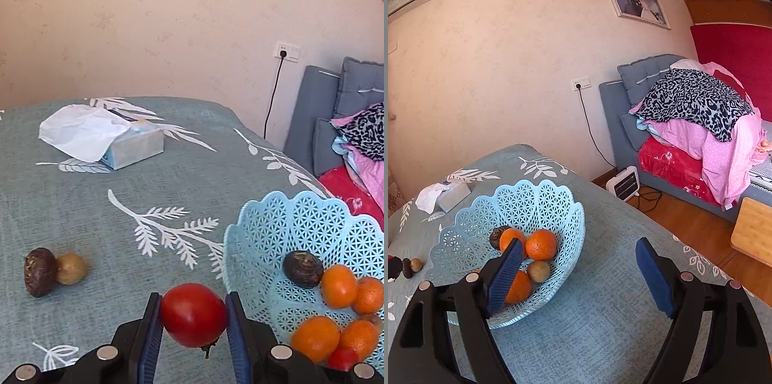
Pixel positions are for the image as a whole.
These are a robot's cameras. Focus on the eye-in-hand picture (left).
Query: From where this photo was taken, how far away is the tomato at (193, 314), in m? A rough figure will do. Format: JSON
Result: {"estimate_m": 0.10}
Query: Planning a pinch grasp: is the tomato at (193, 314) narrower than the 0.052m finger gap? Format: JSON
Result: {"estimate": true}
